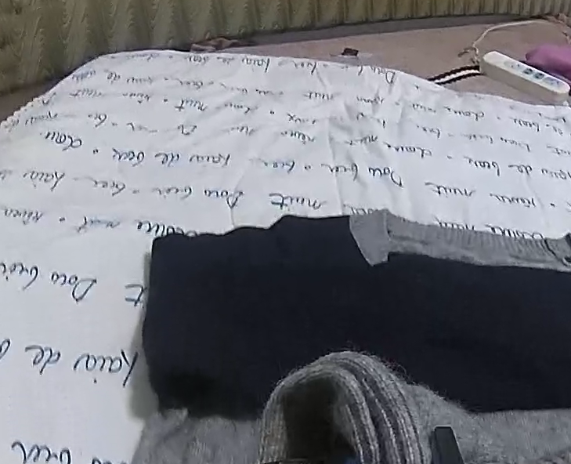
Query: Out of the spot at pixel (345, 314) and the spot at pixel (343, 22), which is closer in?
Result: the spot at pixel (345, 314)
Query: Looking at this photo, what's the depth of the spot at pixel (296, 19), in m?
Result: 1.143 metres
Query: the spot at pixel (395, 152) vs the spot at pixel (547, 73), which is further away
Result: the spot at pixel (547, 73)
